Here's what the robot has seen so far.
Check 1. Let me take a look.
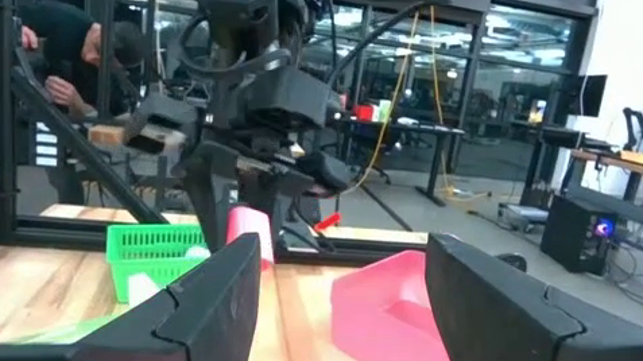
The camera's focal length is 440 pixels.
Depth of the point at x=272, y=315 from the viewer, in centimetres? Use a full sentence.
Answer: The scene depth at the point at x=272, y=315 is 50.8 cm.
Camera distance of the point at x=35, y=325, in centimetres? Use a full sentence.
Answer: The estimated depth of the point at x=35, y=325 from the camera is 42.4 cm.
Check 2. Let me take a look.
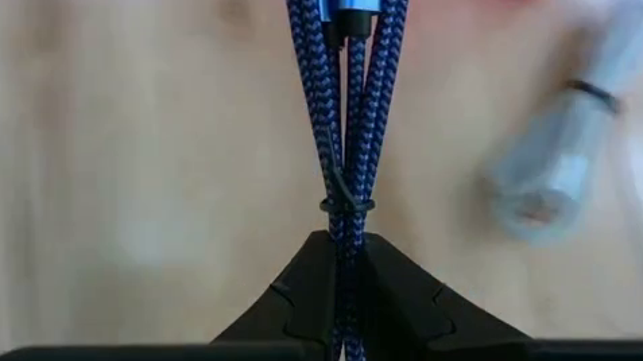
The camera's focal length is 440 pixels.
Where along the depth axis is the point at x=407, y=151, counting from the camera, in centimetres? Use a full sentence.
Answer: The point at x=407, y=151 has a depth from the camera of 17.0 cm.
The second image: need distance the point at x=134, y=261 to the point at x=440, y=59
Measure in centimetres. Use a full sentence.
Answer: The direct distance between the point at x=134, y=261 and the point at x=440, y=59 works out to 13.9 cm.
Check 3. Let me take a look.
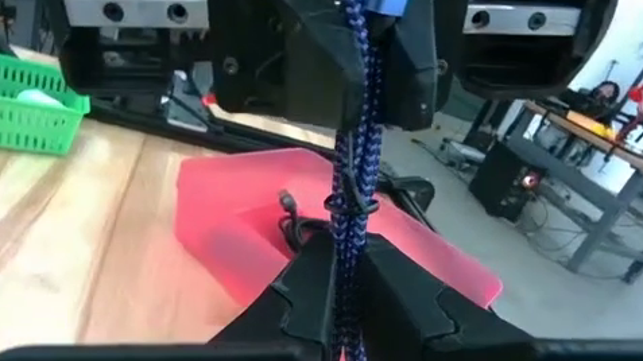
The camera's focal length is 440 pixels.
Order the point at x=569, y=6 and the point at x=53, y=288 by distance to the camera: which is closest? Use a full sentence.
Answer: Of the point at x=569, y=6 and the point at x=53, y=288, the shallower in depth is the point at x=569, y=6.
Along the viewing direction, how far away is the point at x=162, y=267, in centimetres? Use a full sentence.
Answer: The point at x=162, y=267 appears at a camera distance of 34.5 cm.
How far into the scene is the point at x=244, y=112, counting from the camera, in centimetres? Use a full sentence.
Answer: Seen from the camera, the point at x=244, y=112 lies at a depth of 14.5 cm.
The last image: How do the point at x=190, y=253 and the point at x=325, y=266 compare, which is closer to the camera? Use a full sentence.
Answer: Measured from the camera, the closer of the point at x=190, y=253 and the point at x=325, y=266 is the point at x=325, y=266.
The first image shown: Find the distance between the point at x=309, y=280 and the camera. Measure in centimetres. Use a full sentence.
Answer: The point at x=309, y=280 lies at roughly 61.1 cm from the camera.
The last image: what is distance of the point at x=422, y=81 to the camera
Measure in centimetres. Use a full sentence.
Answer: The camera sees the point at x=422, y=81 at a depth of 8.9 cm.
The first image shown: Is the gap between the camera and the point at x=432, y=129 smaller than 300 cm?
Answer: Nope.
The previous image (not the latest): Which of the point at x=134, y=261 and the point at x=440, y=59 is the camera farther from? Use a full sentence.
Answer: Checking the point at x=134, y=261 against the point at x=440, y=59, the farther from the camera turns out to be the point at x=440, y=59.
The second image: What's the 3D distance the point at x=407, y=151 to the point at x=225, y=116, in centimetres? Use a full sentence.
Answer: The actual distance between the point at x=407, y=151 and the point at x=225, y=116 is close to 7.0 cm.
